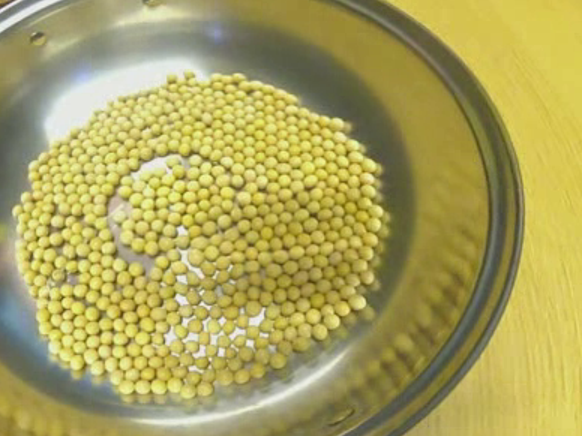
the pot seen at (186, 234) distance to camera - 19.8 centimetres
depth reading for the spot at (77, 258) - 19.1 centimetres
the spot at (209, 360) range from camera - 17.6 centimetres
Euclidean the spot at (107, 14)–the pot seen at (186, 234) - 13.4 centimetres
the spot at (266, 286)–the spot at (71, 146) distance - 12.1 centimetres
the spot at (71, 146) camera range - 21.5 centimetres
